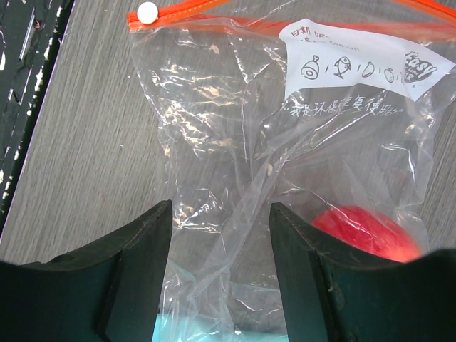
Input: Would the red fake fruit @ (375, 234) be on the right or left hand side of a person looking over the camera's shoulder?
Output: right
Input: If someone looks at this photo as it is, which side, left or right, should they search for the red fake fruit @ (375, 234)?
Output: right
